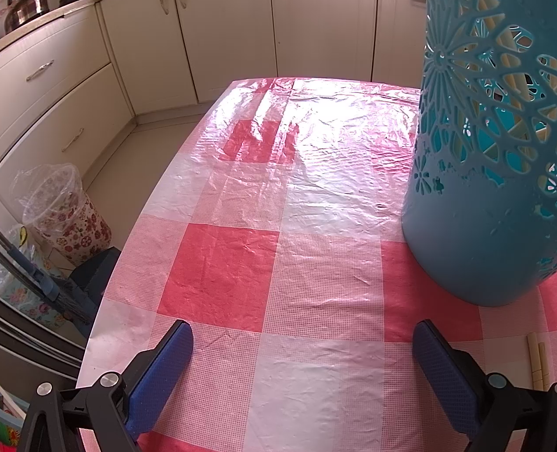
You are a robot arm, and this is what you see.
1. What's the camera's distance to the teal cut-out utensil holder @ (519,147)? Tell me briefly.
Looks like 50 mm.
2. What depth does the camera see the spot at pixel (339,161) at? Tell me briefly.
Close to 177 mm.
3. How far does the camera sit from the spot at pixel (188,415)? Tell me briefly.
The spot at pixel (188,415) sits about 87 mm away.
